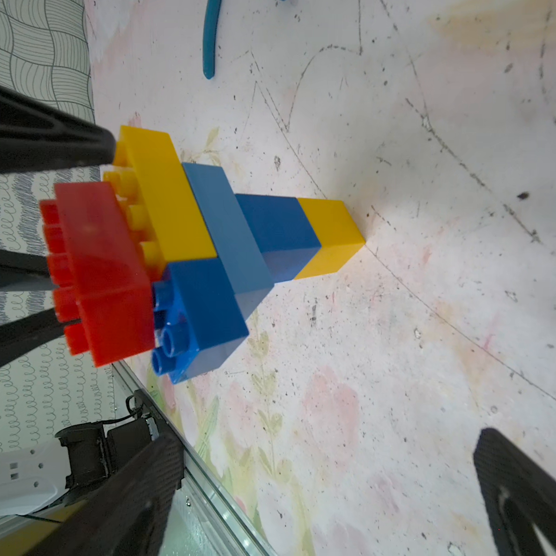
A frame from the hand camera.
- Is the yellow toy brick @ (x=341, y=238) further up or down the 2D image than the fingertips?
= up
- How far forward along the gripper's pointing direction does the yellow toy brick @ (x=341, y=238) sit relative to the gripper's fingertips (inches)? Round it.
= 4
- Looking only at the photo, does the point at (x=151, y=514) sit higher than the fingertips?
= no
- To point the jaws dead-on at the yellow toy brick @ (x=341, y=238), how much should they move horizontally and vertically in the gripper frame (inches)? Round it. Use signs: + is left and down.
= (0, -1)
